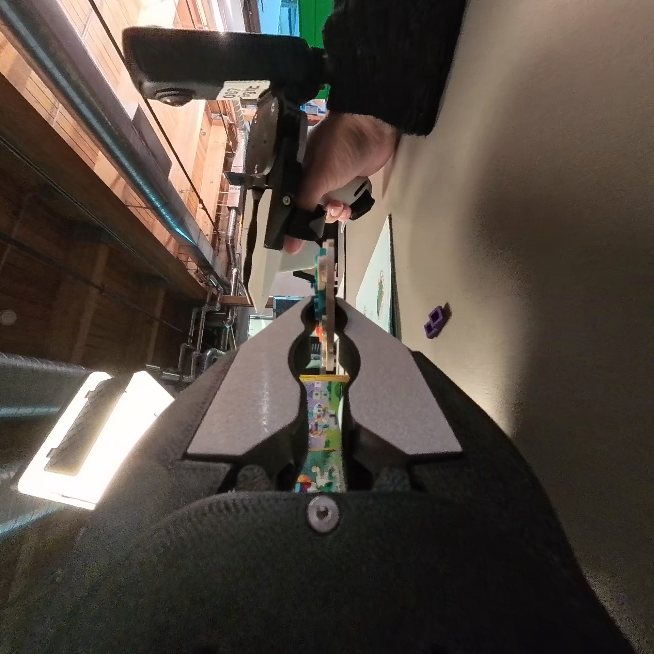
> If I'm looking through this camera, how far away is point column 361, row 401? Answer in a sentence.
The distance from the camera to point column 361, row 401 is 0.08 m.
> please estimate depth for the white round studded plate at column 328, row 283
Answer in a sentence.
The distance from the camera to the white round studded plate at column 328, row 283 is 0.12 m.
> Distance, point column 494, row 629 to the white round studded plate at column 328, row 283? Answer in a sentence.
distance from point column 494, row 629 to the white round studded plate at column 328, row 283 is roughly 0.10 m
